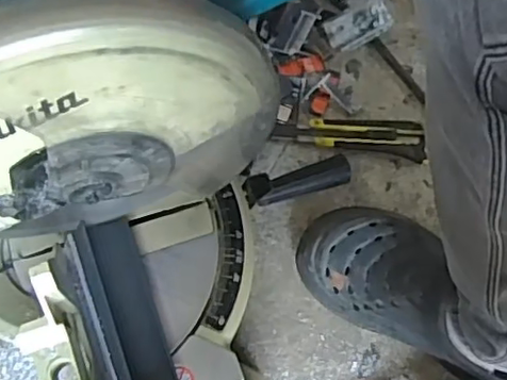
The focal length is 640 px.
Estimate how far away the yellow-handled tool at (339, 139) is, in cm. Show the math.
Edges: (276, 124), (425, 146)
Real span parallel to the image plane ≈ 16.3 cm
Apparent span = sqrt((425 - 276)^2 + (146 - 124)^2) = 151 px
Distance = focal length * real span / apparent span = 640 * 16.3 / 151 = 69.1 cm
